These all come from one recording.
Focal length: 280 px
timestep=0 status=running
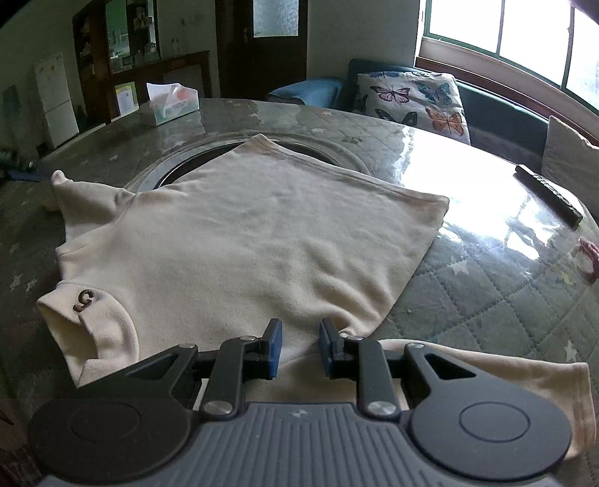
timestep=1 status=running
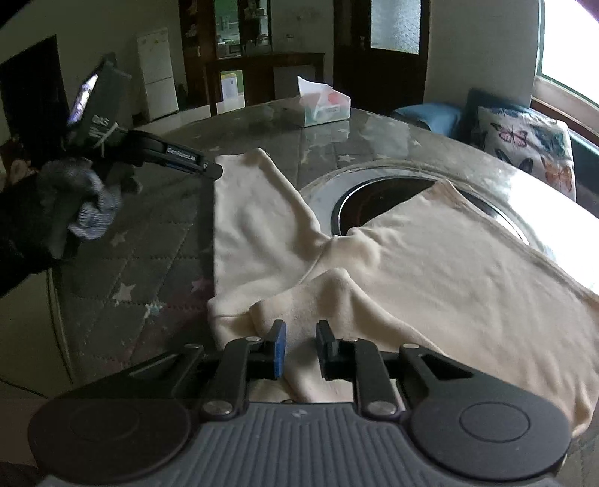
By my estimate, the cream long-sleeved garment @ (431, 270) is 0.219 m from the camera.
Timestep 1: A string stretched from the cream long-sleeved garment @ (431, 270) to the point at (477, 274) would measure 0.048 m.
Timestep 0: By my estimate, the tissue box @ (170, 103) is 0.478 m from the camera.
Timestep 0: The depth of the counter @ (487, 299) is 0.192 m.
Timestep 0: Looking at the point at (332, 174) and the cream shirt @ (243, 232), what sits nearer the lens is the cream shirt @ (243, 232).
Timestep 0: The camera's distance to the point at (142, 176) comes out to 0.331 m.
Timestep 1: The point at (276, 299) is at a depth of 0.175 m.
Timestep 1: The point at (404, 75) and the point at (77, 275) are 2.333 m apart.
